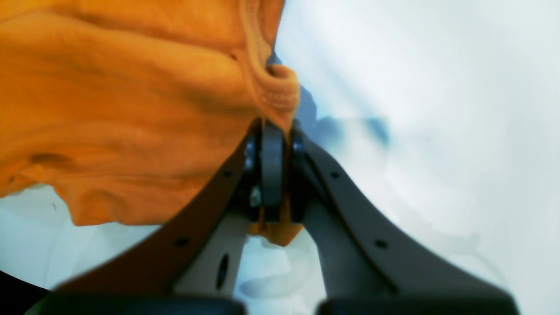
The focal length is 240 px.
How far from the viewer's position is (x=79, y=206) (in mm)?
161

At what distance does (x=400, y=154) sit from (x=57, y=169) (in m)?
0.22

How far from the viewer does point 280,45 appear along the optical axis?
0.398 feet

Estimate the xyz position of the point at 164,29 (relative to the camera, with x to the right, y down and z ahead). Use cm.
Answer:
(-6.2, -6.8, 12.6)

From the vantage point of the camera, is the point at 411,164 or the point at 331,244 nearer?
the point at 331,244

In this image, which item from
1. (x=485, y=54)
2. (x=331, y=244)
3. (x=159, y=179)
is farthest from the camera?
(x=159, y=179)

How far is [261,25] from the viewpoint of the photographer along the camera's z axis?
119mm

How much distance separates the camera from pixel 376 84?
0.12 metres

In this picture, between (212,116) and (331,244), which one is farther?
(212,116)

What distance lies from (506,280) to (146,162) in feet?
0.78

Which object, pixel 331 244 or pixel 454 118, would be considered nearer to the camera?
pixel 331 244

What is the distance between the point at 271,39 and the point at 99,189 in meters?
0.14

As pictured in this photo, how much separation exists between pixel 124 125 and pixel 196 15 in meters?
0.08

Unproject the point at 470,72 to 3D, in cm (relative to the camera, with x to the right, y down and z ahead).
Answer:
(9.1, -4.1, 11.4)

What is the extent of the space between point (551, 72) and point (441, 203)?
79mm

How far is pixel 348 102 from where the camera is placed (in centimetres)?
12.8

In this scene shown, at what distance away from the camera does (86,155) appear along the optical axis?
15.6 centimetres

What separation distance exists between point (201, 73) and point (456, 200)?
0.16 m

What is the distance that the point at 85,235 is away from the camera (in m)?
0.20

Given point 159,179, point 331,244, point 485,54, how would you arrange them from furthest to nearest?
point 159,179 → point 485,54 → point 331,244

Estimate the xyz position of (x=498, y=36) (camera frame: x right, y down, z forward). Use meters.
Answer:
(0.100, -0.055, 0.108)

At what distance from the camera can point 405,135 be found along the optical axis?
12.9 centimetres

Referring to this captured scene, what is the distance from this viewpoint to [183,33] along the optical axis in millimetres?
126
